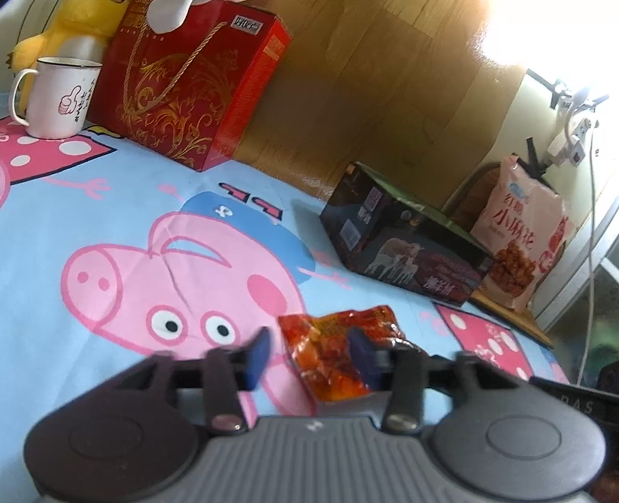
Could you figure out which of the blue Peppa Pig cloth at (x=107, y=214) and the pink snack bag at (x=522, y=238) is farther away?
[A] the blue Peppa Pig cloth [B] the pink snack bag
B
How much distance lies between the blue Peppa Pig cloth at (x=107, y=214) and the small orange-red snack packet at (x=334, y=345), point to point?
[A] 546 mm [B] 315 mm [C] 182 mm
C
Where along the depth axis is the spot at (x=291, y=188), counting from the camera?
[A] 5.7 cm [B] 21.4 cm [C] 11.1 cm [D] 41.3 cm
D
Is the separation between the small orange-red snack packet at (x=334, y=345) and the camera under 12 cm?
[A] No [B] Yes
A
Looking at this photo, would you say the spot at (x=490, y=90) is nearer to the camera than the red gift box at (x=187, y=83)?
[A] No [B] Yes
A
